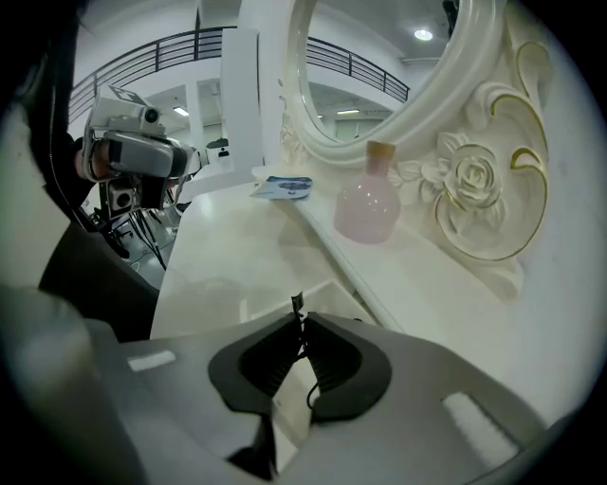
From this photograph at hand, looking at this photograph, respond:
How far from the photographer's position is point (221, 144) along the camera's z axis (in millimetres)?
1810

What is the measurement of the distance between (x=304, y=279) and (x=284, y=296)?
0.144 feet

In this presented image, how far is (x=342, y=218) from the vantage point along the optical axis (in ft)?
0.544

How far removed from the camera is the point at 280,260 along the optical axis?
0.263 meters

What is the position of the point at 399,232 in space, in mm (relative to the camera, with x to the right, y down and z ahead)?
(126, -12, 169)

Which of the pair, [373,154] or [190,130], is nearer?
[373,154]

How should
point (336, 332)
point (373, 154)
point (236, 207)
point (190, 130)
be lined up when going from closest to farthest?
point (336, 332), point (373, 154), point (236, 207), point (190, 130)

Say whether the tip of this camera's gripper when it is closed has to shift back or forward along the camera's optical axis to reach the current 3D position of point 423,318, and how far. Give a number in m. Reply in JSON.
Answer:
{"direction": "back", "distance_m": 0.020}

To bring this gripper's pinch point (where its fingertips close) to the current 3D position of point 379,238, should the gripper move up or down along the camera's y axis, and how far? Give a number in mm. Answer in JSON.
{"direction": "up", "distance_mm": 57}

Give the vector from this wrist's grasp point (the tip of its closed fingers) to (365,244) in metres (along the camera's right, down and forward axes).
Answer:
(0.076, -0.049, 0.047)

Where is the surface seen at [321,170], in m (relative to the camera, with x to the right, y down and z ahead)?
(0.043, -0.169, 0.321)

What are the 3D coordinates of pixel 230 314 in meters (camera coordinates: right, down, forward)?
(-0.104, 0.105, 0.178)

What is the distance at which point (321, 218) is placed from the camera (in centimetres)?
20.0

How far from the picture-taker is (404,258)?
13.6 cm

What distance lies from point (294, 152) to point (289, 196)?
0.891 feet

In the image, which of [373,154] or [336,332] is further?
[373,154]

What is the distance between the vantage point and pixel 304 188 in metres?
0.291

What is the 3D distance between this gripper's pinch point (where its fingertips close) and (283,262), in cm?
15.5

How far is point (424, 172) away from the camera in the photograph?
0.136 metres

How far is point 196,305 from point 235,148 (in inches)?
44.94

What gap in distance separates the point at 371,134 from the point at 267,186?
22.5cm

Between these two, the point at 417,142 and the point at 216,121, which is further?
the point at 216,121

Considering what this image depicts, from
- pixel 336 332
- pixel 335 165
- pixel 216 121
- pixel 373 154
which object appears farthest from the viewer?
pixel 216 121

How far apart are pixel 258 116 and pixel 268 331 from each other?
128.0 centimetres

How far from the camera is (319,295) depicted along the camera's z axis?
6.07 inches

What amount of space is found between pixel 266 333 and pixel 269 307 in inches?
4.96

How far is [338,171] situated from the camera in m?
0.274
